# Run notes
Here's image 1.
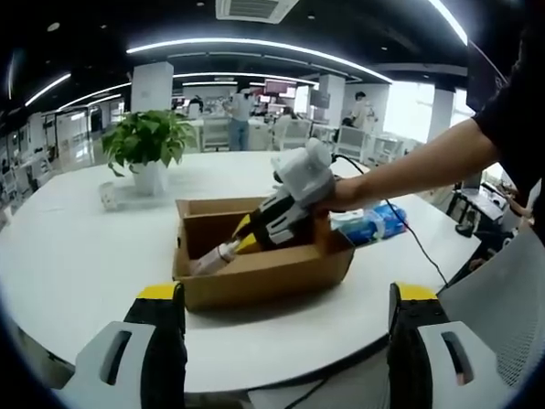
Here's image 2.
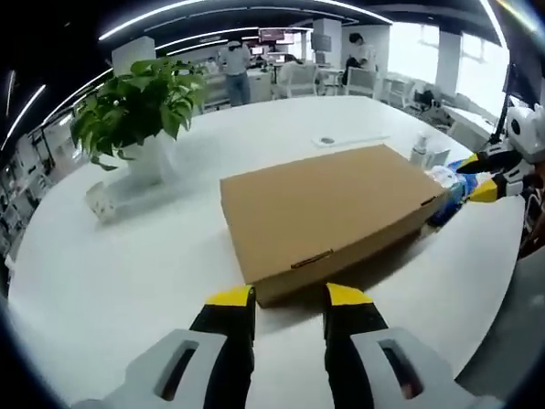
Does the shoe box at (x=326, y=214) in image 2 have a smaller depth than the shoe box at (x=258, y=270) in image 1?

yes

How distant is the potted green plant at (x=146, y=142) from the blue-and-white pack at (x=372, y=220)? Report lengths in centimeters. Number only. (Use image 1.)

70

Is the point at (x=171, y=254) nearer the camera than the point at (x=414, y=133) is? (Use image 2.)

yes

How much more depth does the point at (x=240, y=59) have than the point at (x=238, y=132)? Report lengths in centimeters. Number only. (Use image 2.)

148

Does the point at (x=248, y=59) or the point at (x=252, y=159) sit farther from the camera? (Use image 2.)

point at (x=248, y=59)

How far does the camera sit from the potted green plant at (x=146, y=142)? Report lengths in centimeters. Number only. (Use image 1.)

50

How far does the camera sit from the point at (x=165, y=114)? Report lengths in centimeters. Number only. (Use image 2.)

30

